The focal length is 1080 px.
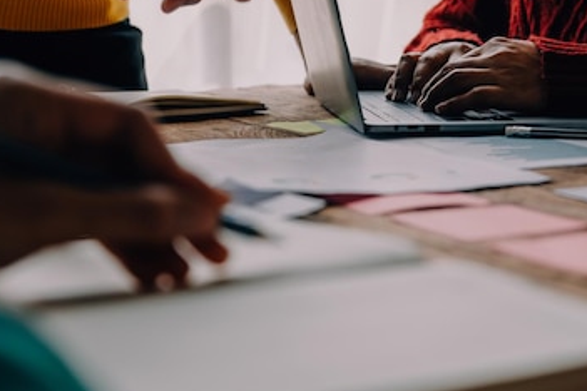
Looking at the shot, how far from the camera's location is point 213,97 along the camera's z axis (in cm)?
125

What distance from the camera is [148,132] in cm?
49

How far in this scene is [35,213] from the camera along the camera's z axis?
18.4 inches

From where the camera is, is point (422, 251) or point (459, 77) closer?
point (422, 251)

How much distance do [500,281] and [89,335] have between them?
0.18m

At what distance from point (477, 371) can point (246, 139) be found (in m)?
0.67

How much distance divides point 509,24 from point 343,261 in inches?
48.8

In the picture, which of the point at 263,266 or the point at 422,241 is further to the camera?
the point at 422,241

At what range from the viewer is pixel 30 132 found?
0.49m

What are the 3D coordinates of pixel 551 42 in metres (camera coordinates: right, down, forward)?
(0.29, -0.17, 1.19)

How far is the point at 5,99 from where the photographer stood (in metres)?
0.48

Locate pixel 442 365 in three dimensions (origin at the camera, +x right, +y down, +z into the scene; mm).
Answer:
(50, 57, 362)

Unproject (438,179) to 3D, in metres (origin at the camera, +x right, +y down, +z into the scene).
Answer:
(0.11, -0.01, 0.79)

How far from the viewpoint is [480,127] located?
105cm

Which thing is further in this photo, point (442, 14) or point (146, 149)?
point (442, 14)

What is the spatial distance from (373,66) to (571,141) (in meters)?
0.47

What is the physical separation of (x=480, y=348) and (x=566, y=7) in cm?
123

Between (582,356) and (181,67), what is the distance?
207 cm

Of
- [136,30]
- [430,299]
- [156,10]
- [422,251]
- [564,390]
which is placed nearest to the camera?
[564,390]

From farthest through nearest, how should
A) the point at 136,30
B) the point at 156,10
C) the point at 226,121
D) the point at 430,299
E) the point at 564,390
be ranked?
the point at 156,10
the point at 136,30
the point at 226,121
the point at 430,299
the point at 564,390

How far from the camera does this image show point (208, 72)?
7.87 ft

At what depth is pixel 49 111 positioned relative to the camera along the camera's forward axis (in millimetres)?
488

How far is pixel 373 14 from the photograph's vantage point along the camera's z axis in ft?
8.26
